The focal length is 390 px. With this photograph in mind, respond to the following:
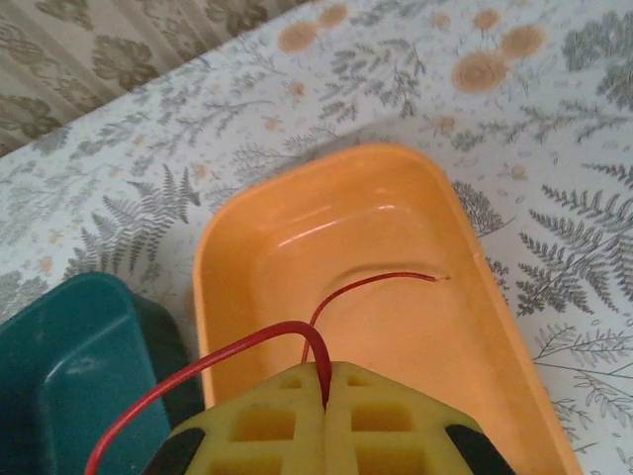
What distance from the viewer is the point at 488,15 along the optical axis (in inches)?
12.63

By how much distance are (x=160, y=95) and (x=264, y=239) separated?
240 mm

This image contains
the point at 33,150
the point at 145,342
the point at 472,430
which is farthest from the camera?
the point at 33,150

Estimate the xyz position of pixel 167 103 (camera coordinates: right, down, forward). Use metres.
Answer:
(-0.161, -0.142, 0.406)

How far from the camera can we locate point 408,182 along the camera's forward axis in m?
0.249

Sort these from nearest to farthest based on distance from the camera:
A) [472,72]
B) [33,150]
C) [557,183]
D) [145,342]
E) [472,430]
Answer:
[472,430]
[145,342]
[557,183]
[472,72]
[33,150]

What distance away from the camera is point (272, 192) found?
0.829ft

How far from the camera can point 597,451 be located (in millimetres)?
203

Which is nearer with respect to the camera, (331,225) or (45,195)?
(331,225)

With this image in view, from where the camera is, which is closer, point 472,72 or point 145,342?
point 145,342

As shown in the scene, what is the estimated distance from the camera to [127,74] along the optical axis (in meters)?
0.432

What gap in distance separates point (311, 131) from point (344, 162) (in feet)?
0.352

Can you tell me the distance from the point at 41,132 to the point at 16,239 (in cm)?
14.7

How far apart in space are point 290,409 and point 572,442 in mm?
212

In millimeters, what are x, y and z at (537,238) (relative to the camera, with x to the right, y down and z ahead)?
(141, 1, 248)

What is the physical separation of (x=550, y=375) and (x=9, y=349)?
14.63 inches

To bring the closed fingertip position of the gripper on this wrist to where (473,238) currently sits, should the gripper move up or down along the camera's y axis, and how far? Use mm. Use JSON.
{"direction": "up", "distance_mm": 35}

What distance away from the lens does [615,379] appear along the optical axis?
21.1 centimetres

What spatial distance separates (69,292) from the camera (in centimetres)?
27.4

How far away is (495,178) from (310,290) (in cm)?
15.3

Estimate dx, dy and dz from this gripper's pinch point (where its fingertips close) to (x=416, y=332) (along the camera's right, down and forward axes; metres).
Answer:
(0.061, 0.025, 0.155)

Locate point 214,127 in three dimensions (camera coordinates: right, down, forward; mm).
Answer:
(-102, -106, 373)

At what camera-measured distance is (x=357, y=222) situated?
0.284 meters

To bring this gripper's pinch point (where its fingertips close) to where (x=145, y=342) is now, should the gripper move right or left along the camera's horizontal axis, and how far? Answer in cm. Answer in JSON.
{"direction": "left", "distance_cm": 10.8}

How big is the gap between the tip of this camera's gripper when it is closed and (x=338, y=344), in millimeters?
172

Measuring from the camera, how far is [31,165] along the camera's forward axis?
0.442 metres

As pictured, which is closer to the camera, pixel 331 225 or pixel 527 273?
pixel 527 273
